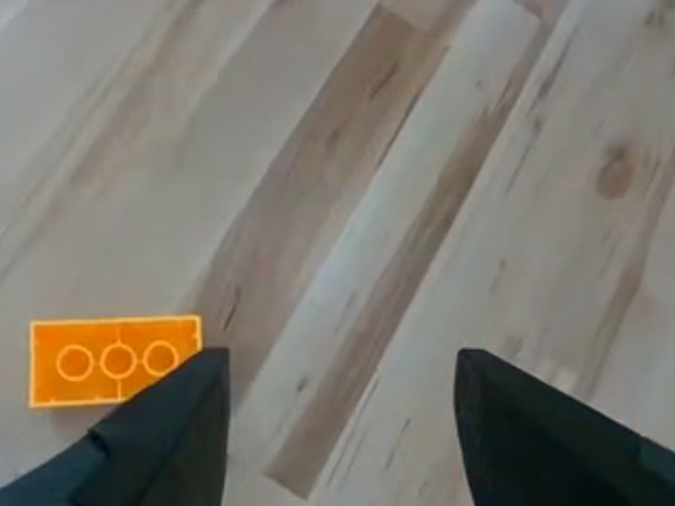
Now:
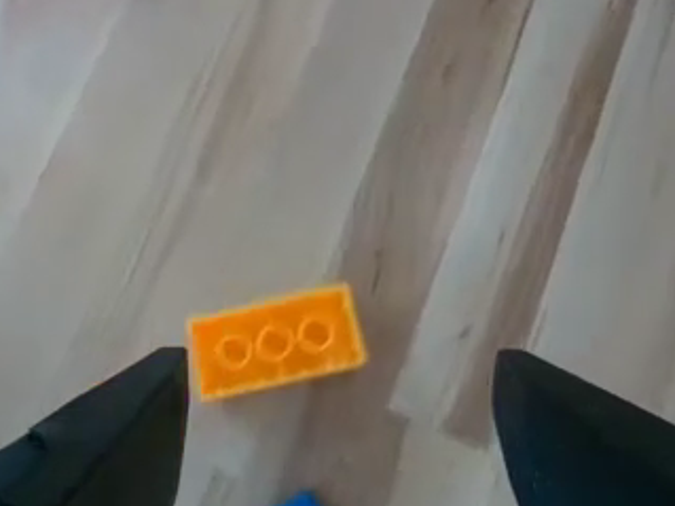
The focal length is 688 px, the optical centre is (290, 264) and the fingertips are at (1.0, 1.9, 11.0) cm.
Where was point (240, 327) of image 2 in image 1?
[86, 338]
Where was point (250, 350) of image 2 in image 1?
[93, 363]
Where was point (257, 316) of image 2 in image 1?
[105, 331]
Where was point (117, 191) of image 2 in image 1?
out of view
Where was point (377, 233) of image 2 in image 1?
[239, 273]
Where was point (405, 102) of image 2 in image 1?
[288, 157]
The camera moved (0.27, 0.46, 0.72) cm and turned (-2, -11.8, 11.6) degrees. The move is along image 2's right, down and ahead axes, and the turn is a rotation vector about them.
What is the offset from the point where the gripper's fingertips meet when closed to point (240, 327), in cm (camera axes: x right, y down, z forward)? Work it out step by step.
Same point in image 1: (86, 338)
Lens distortion: small
With the camera's turn undone = (86, 338) rotated by (2, 11.8, -11.6) degrees = (248, 336)
Parallax in y = 336 − 327 = 9 px, too small to triangulate
Depth ≈ 26.3 cm
Right of the camera = (x − centre x) × depth ÷ focal length = (240 − 290) × 26.3 ÷ 688 = -1.9 cm
Down from the camera = (y − centre y) × depth ÷ focal length = (327 − 264) × 26.3 ÷ 688 = 2.4 cm
Offset = (right, down, depth) − fingertips = (-1.9, 2.4, 26.3) − (1.0, 1.9, 11.0) = (-2.9, 0.5, 15.3) cm
Between the fingers? no
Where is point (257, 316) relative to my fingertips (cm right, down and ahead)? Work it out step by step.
Same point in image 1: (105, 331)
Lens distortion: small
With the camera's turn undone = (105, 331) rotated by (2, 11.8, -11.6) degrees = (264, 326)
Parallax in y = 326 − 316 = 10 px
Pixels from centre = 326 − 264 = 62 px
Depth = (focal length × move down − pixels from centre × move ahead) ÷ parallax = (688 × 0.46 − 62 × 0.72) ÷ 10 = (316.48 − 44.64) ÷ 10 = 271.84 ÷ 10 = 27.2 cm
Right of the camera = (x − centre x) × depth ÷ focal length = (257 − 290) × 27.2 ÷ 688 = -1.3 cm
Down from the camera = (y − centre y) × depth ÷ focal length = (316 − 264) × 27.2 ÷ 688 = 2.1 cm
Offset = (right, down, depth) − fingertips = (-1.3, 2.1, 27.2) − (1.0, 1.9, 11.0) = (-2.3, 0.2, 16.2) cm
Between the fingers? no
